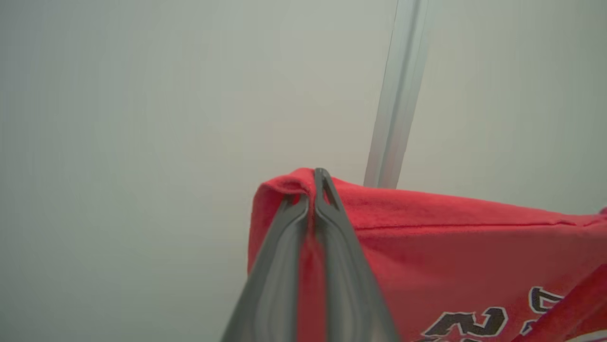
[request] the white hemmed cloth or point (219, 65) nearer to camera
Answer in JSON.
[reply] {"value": null}
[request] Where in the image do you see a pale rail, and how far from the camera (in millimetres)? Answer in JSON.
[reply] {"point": [396, 94], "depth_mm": 351}
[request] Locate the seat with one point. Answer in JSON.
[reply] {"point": null}
